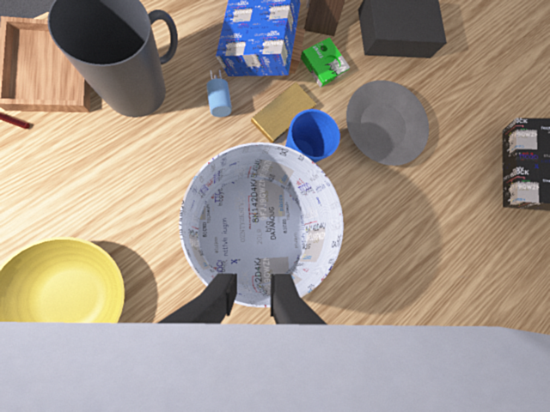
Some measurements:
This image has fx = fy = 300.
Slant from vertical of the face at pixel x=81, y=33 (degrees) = 2
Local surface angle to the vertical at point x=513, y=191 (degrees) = 23
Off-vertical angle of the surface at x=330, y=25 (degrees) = 34
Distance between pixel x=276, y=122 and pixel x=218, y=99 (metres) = 0.09
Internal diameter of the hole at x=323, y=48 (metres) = 0.01
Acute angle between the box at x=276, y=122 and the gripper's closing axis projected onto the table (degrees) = 45
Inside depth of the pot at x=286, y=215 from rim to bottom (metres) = 0.11
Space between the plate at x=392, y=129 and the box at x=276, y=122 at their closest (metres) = 0.05
